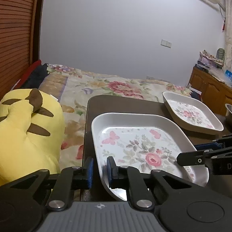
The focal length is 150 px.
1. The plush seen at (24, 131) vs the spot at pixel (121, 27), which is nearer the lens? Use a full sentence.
Measured from the camera, the closer of the plush seen at (24, 131) and the spot at pixel (121, 27) is the plush seen at (24, 131).
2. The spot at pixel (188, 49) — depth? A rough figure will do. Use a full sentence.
The depth at the spot at pixel (188, 49) is 1.9 m.
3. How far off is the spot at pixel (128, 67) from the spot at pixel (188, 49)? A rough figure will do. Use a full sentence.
As the crow flies, the spot at pixel (188, 49) to the spot at pixel (128, 67) is 1.0 m.
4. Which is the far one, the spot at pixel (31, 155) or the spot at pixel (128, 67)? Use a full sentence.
In terms of distance to the camera, between the spot at pixel (31, 155) and the spot at pixel (128, 67) the larger belongs to the spot at pixel (128, 67).
